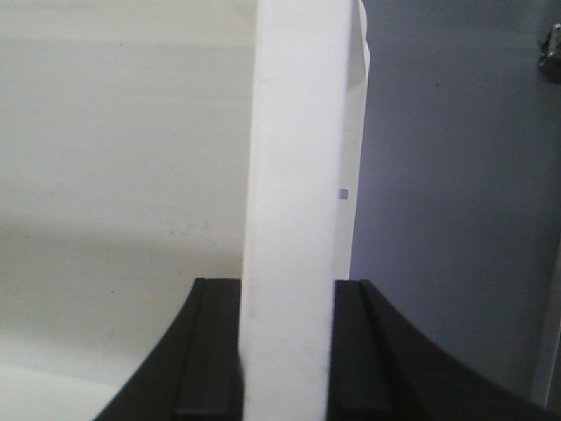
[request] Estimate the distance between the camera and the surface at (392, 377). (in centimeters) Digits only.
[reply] 7.5
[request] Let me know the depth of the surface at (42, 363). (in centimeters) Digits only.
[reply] 34.1
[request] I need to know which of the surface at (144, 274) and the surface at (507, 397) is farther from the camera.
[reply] surface at (144, 274)
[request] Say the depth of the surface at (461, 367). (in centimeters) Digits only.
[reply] 7.5
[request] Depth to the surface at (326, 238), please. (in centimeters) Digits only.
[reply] 8.2
